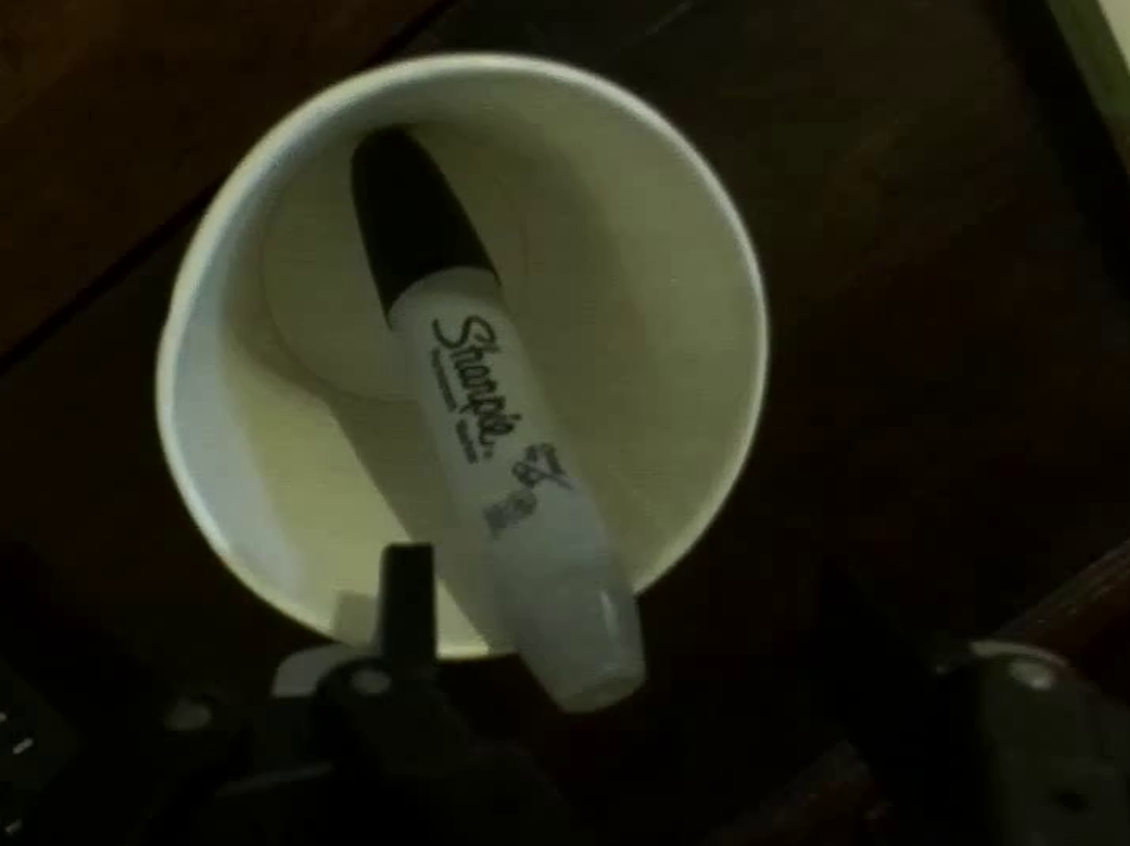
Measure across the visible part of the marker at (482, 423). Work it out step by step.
Real span ≈ 2.1 cm
Edge pixels: (432, 445), (544, 397)
Apparent span = √((544 - 432)² + (445 - 397)²) = 122 px
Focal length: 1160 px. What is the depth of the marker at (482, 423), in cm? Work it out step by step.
Depth = focal length · real span / apparent span = 1160 · 2.1 / 122 = 20.0 cm
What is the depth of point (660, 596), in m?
0.311
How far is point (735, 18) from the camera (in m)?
0.265
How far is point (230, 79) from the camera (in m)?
0.257
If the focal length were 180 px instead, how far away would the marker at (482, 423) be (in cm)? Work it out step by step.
Depth = focal length · real span / apparent span = 180 · 2.1 / 122 = 3.1 cm
